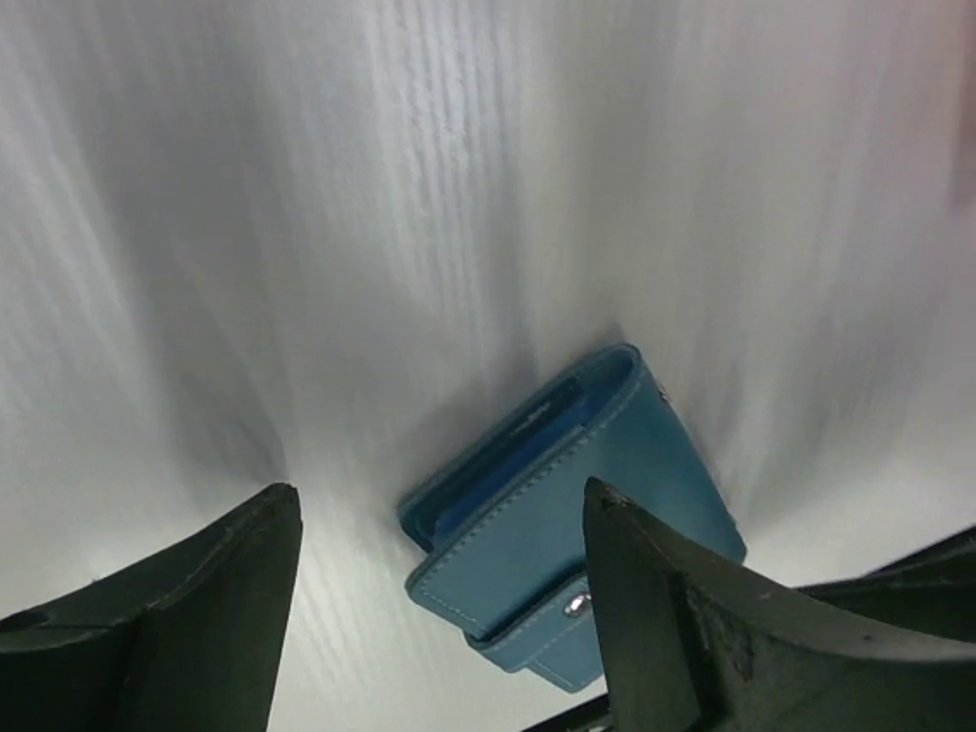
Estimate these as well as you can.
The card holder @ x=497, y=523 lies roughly 0.8 in from the fingertips.
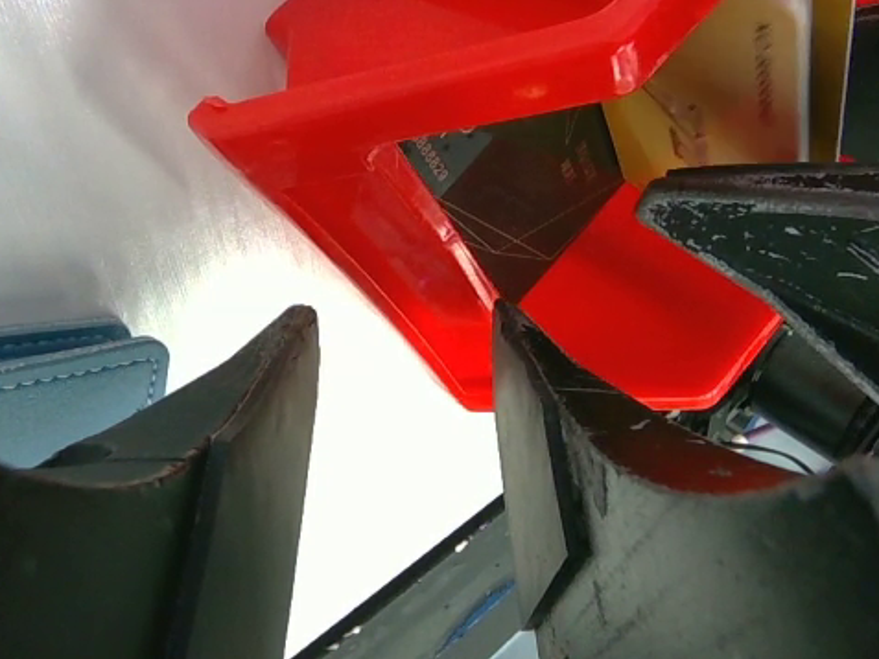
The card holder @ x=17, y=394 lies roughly 2.9 in from the fingertips.
